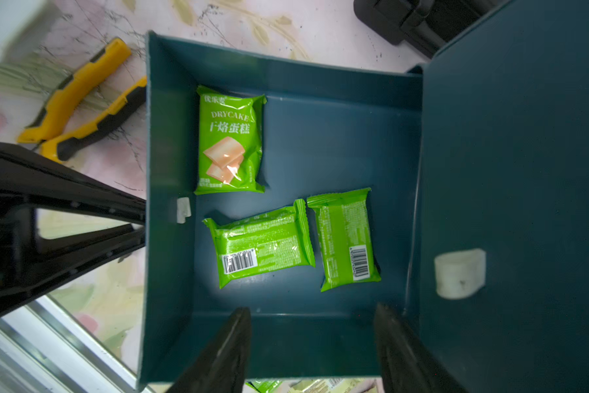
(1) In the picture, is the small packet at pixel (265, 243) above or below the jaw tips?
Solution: above
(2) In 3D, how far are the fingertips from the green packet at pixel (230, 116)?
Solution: 5.5 in
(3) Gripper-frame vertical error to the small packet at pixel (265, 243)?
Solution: down by 0.8 in
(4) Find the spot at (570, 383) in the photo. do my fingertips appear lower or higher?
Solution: higher
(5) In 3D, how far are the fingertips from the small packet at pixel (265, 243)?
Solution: 3.4 in
